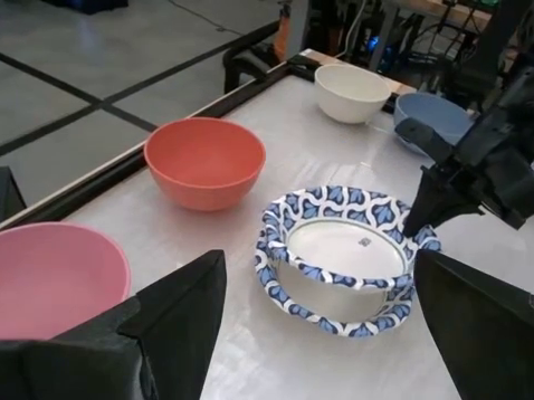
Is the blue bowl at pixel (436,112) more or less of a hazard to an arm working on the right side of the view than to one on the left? More
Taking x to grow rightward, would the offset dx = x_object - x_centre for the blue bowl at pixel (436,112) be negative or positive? Positive
